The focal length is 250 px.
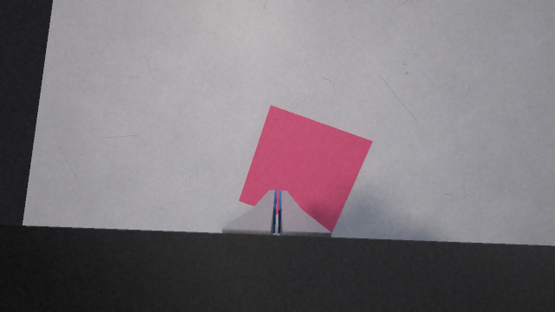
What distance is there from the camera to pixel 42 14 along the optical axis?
3.175 feet

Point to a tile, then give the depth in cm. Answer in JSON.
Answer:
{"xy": [305, 165], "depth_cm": 20.7}

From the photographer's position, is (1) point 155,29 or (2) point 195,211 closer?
(1) point 155,29

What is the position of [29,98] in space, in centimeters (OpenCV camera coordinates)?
(-104.5, -24.3, 104.5)

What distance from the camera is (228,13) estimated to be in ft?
0.616

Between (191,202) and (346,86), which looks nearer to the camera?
(346,86)

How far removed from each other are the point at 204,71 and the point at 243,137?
61mm

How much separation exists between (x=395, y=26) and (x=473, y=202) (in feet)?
0.524

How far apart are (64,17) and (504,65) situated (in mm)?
340

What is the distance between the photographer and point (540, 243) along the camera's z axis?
216 mm

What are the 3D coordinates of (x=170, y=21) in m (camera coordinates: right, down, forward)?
(-0.083, -0.104, 0.191)

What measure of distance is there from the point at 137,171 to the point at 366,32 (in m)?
0.221

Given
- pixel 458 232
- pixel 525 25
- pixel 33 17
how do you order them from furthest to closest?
pixel 33 17, pixel 458 232, pixel 525 25

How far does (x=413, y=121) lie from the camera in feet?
0.652

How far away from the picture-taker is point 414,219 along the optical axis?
8.55 inches

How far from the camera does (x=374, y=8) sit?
0.182 m

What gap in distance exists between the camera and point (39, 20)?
973mm

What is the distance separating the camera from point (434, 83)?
192 millimetres
